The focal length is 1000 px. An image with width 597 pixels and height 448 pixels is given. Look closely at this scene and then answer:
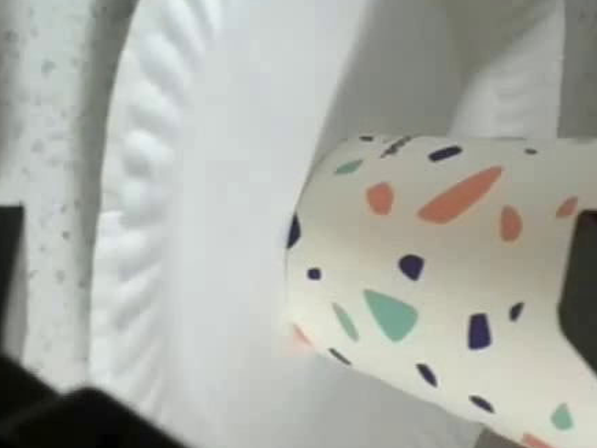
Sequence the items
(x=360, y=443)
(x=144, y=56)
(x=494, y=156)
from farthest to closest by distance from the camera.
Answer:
(x=360, y=443) > (x=494, y=156) > (x=144, y=56)

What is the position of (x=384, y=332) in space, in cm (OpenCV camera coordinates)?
(1.8, 2.4, 24.0)

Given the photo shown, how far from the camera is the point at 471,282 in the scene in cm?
22.3

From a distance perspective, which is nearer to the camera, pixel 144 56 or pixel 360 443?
pixel 144 56

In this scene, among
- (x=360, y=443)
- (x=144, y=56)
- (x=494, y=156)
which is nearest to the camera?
(x=144, y=56)

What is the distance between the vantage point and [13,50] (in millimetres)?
165

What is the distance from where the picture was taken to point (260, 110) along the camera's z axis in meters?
0.232

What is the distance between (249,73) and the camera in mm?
225

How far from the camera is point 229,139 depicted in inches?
8.82

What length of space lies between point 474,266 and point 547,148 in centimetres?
3.4

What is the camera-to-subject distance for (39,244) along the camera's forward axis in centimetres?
18.1

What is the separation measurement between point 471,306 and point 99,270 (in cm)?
8.7

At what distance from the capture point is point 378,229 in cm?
23.9

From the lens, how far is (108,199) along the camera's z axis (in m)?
0.172

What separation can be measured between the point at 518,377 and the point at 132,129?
0.097 metres

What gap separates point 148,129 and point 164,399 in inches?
2.39

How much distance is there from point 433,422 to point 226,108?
0.172m

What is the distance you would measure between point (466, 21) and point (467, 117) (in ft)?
0.107

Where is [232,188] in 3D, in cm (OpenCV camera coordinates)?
(-1.5, -0.8, 22.9)

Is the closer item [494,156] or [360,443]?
[494,156]

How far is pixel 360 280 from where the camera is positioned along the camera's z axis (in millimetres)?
241

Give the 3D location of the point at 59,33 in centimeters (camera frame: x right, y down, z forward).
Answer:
(-4.2, -3.4, 17.4)
